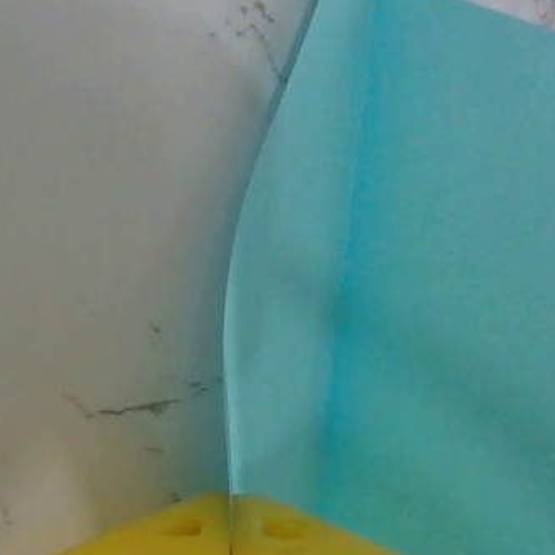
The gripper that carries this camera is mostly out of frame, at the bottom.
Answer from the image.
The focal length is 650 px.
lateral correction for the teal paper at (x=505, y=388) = Right
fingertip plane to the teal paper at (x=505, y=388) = 1.3 cm
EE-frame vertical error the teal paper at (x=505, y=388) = Up: 1.7 cm
